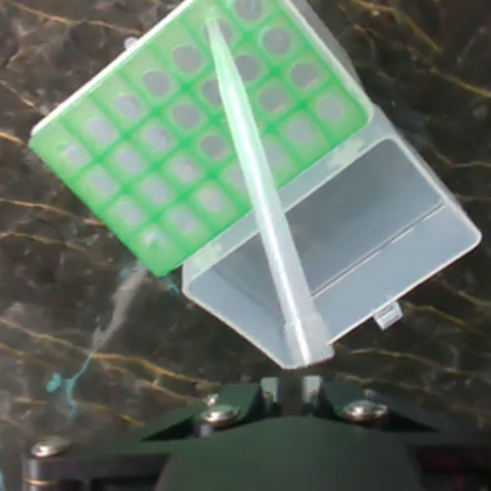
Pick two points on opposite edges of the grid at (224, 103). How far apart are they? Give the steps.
Actual size ≈ 12.3 cm
Edges: (96, 213), (312, 30)
Apparent size = sqrt((312 - 96)^2 + (213 - 30)^2) = 283 px
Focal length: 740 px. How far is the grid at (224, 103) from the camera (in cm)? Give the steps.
Depth = focal length * actual size / apparent size = 740 * 12.3 / 283 = 32.2 cm
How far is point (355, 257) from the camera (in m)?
0.47
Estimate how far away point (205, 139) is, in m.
0.31
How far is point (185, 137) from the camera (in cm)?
31.3
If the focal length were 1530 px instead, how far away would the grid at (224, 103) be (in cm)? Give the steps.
Depth = focal length * actual size / apparent size = 1530 * 12.3 / 283 = 66.5 cm
